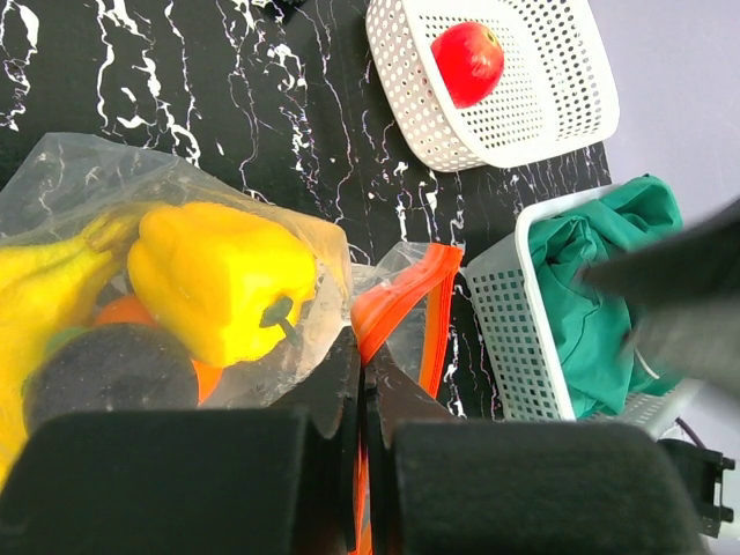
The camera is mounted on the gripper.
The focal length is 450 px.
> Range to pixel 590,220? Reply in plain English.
Maybe 423 mm.
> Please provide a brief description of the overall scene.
A transparent plastic bag with an orange edge, containing colourful produce-like items, rests on a black surface with white marble-like veining. Two white perforated baskets stand nearby, one holding a round red item and the other a green cloth. Dark gripper jaws are visible at the bottom of the view.
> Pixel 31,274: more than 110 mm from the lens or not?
yes
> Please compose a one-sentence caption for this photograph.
A gripper is positioned at the orange edge of a clear bag of produce beside two white baskets.
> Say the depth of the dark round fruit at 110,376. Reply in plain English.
260 mm or so.
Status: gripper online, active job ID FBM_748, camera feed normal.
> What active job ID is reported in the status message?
FBM_748
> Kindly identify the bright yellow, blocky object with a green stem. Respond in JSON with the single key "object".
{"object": "yellow bell pepper"}
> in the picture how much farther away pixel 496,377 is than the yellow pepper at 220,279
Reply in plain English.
About 240 mm.
